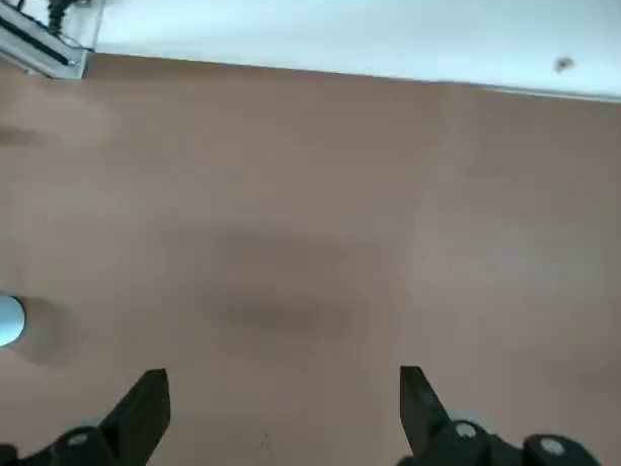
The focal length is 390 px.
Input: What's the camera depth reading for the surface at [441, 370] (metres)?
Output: Roughly 0.380 m.
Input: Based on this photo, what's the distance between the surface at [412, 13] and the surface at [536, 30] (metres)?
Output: Roughly 0.121 m.
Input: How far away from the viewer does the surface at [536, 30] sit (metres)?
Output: Roughly 0.382 m.
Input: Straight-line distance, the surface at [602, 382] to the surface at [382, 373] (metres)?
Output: Roughly 0.197 m.
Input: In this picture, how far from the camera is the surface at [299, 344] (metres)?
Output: Roughly 0.406 m.
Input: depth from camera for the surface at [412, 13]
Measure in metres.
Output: Roughly 0.404 m.
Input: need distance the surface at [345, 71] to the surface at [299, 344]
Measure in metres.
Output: Roughly 0.291 m.
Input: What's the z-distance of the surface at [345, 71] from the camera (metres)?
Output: Roughly 0.413 m.
